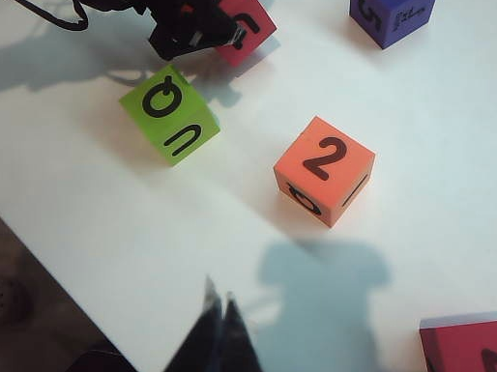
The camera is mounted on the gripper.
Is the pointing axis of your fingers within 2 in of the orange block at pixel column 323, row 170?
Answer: Nope
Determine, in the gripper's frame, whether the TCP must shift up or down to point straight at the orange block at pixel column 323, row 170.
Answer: down
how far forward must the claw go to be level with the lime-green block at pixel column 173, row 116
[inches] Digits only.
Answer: 9.0
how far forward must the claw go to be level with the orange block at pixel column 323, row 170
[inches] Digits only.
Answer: 7.2
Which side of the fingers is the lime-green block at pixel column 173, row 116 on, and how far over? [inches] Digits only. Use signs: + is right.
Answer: -2.5
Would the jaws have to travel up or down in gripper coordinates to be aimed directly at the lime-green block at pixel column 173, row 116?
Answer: down
